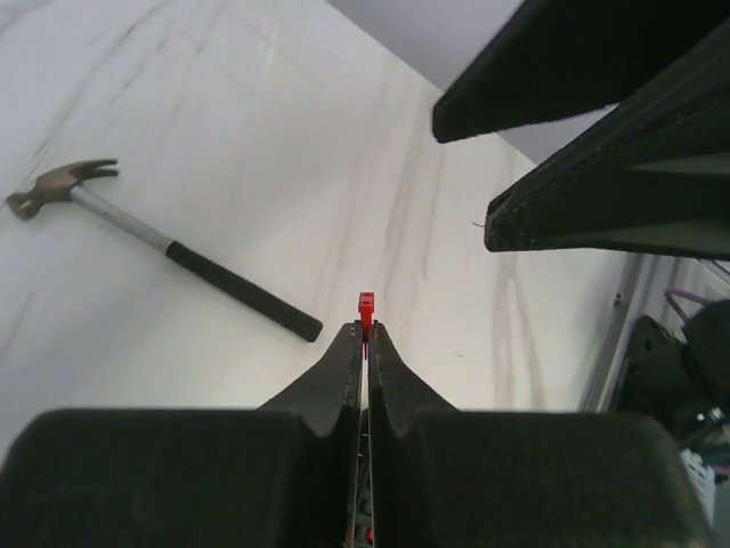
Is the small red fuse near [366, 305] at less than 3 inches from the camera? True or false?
False.
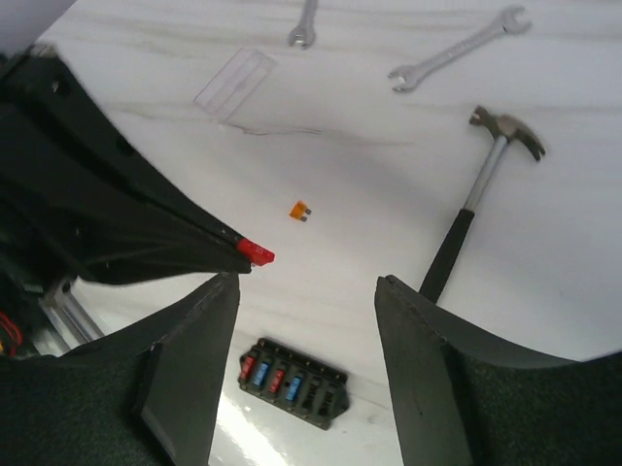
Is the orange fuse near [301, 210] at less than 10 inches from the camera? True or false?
False.
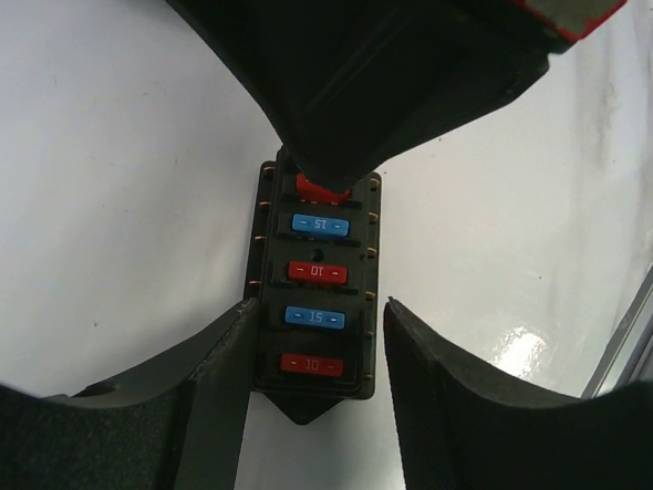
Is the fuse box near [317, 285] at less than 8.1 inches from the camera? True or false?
True.
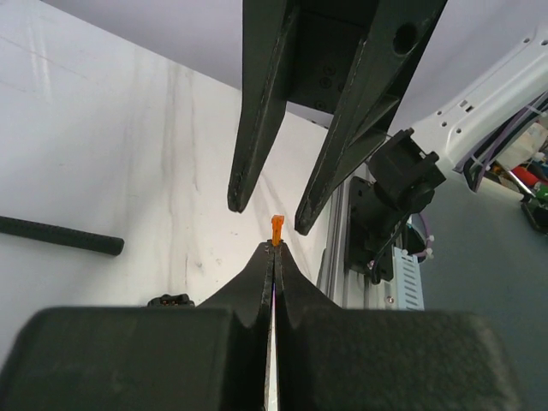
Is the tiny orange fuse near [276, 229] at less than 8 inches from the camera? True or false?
True.
